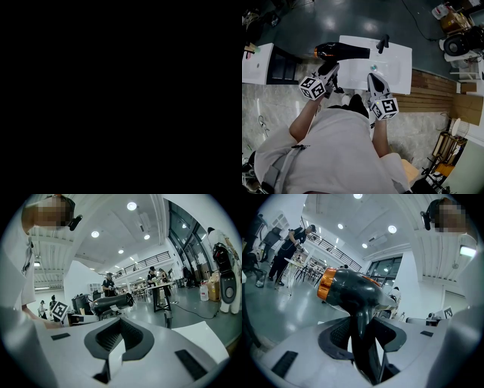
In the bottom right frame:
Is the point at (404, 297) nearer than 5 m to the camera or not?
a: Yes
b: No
a
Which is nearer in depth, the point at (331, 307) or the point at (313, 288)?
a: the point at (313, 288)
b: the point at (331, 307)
b
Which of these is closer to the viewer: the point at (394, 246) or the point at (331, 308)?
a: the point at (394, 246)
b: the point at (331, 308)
b
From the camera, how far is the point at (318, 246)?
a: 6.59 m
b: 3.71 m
b
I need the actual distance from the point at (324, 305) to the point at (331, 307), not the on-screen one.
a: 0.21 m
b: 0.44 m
a
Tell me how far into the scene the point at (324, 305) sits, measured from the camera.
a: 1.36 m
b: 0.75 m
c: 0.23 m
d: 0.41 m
a
